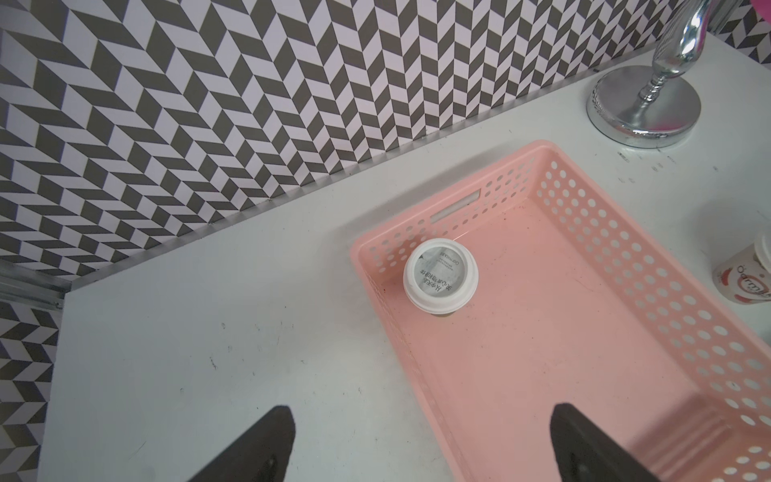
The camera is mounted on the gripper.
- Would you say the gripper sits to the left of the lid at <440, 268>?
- Yes
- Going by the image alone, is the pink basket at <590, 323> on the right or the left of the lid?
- Right
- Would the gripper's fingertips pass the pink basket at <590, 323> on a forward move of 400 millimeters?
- Yes
